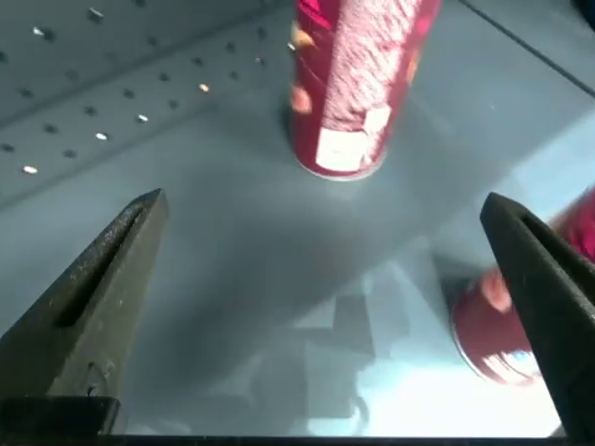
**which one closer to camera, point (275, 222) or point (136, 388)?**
Point (136, 388) is closer to the camera.

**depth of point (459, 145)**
It's about 25.2 cm away.

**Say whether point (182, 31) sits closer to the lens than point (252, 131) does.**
yes

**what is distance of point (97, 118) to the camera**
I'd say 20.1 cm.

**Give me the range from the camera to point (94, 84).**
About 18.8 cm from the camera.

